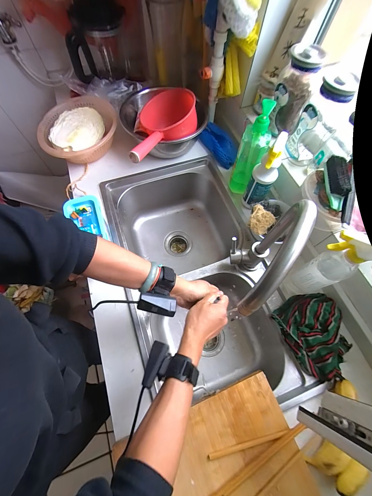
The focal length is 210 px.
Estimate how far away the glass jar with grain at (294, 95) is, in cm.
53.9
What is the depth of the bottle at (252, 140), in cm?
57.1
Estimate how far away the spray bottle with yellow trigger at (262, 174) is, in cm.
55.3
